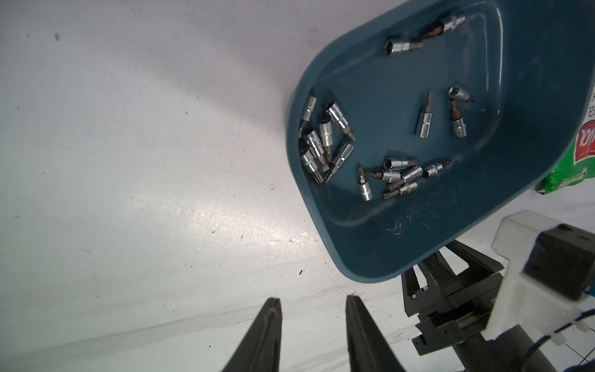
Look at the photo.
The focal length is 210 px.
How far are the fingers' ends from the dark teal storage box at (519, 55)? No need to be exact. Use a full sentence. Answer: From the end effector fingertips to the dark teal storage box at (519, 55) it is 27 cm.
